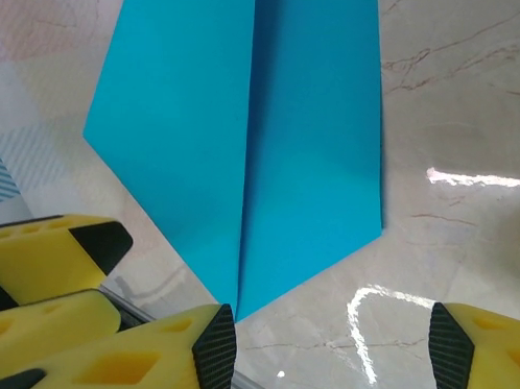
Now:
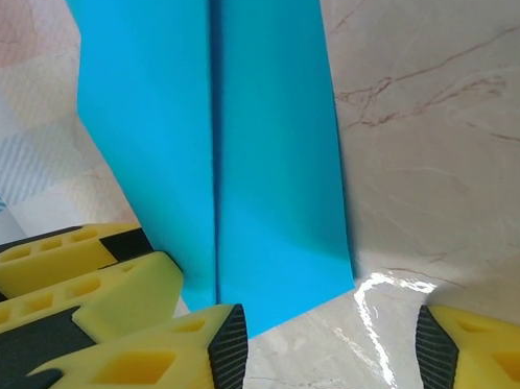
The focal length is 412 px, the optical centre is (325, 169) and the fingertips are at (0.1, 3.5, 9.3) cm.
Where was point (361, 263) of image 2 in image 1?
[389, 213]
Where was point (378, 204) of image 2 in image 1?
[408, 157]
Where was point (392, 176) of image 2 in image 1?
[423, 132]
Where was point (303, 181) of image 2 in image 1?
[345, 141]
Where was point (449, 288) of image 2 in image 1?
[464, 228]
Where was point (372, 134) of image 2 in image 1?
[409, 96]
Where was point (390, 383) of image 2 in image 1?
[403, 329]
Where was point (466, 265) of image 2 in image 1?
[480, 205]
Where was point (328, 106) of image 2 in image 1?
[375, 74]
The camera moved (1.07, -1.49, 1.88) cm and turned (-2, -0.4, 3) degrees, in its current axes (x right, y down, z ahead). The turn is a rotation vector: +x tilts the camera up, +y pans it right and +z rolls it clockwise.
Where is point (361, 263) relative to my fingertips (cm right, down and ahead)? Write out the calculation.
In image 1: (389, 213)
Lens distortion: small
Corrected for the turn = (389, 213) rotated by (2, 0.4, -3) degrees = (394, 195)
Shift in y = 195 − 263 = -68 px
Pixels from centre = 195 − 169 = 26 px
Depth = (focal length × move down − pixels from centre × move ahead) ÷ shift = (412 × (-1.49) − 26 × 1.88) ÷ (-68) = (-613.88 − 48.88) ÷ (-68) = -662.76 ÷ (-68) = 9.7 cm
Right of the camera = (x − centre x) × depth ÷ focal length = (361 − 325) × 9.7 ÷ 412 = 0.8 cm
Down from the camera = (y − centre y) × depth ÷ focal length = (263 − 169) × 9.7 ÷ 412 = 2.2 cm
Offset = (right, down, depth) − fingertips = (0.8, 2.2, 9.7) − (0.1, 3.5, 9.3) = (0.7, -1.3, 0.4) cm
Is that point where the fingertips would close? maybe
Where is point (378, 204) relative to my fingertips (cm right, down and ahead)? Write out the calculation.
In image 1: (408, 157)
Lens distortion: small
Corrected for the turn = (408, 157) rotated by (2, 0.4, -3) degrees = (410, 138)
Shift in y = 138 − 204 = -66 px
Pixels from centre = 138 − 169 = -31 px
Depth = (focal length × move down − pixels from centre × move ahead) ÷ shift = (412 × (-1.49) − (-31) × 1.88) ÷ (-66) = (-613.88 − (-58.28)) ÷ (-66) = -555.6 ÷ (-66) = 8.4 cm
Right of the camera = (x − centre x) × depth ÷ focal length = (378 − 325) × 8.4 ÷ 412 = 1.1 cm
Down from the camera = (y − centre y) × depth ÷ focal length = (204 − 169) × 8.4 ÷ 412 = 0.7 cm
Offset = (right, down, depth) − fingertips = (1.1, 0.7, 8.4) − (0.1, 3.5, 9.3) = (1.0, -2.8, -0.9) cm
Is that point where the fingertips would close? no
